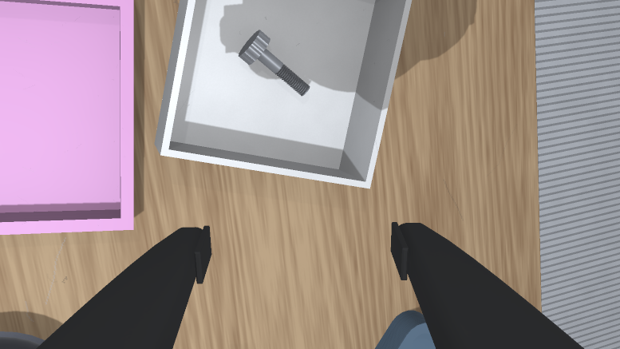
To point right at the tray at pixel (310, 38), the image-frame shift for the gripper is up.
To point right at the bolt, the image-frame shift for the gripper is up.
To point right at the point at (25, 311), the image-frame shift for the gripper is down.
